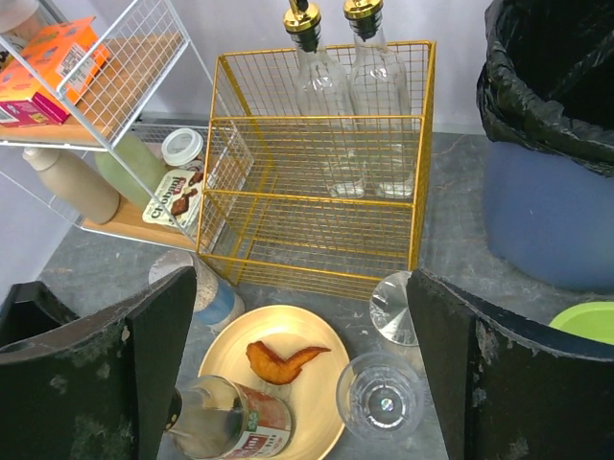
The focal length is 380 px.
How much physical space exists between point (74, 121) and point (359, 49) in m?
0.339

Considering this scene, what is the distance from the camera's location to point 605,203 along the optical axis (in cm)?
27.8

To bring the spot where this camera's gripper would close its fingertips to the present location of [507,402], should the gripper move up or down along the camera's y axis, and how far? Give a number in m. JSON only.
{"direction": "down", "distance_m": 0.018}

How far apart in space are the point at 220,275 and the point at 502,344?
49.1 centimetres

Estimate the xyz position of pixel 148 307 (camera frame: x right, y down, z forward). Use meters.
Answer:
(-0.044, 0.022, 0.105)

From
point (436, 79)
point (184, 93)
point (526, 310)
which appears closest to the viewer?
point (526, 310)

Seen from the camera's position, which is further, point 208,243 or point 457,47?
point 208,243

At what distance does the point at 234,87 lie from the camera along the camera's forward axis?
1.649ft

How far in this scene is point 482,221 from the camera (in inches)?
20.30

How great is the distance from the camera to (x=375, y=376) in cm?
44.1

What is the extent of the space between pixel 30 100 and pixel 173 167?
0.264 metres

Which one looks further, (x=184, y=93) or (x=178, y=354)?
(x=184, y=93)

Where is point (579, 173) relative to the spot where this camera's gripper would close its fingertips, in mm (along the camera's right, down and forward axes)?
(198, -59, 115)

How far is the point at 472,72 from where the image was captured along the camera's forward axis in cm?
54.5

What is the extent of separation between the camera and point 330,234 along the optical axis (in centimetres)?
56.8

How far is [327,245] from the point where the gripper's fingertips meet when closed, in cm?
41.2

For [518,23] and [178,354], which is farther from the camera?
[518,23]

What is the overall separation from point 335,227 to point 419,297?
438 mm

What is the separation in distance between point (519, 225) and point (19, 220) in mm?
834

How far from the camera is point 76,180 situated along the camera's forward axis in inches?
24.08

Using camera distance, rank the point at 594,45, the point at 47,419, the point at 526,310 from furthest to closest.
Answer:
the point at 526,310, the point at 594,45, the point at 47,419

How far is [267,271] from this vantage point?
1.839 ft

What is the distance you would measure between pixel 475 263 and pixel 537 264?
3.32 inches

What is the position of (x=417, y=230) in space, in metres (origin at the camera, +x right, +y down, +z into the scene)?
(0.128, 0.000, 0.425)

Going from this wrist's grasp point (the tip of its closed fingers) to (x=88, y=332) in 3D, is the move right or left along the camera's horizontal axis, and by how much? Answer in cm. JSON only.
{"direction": "left", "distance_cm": 4.7}

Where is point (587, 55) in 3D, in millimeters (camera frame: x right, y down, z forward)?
(286, -178, 376)

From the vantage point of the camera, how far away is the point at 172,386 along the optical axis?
12.4 cm
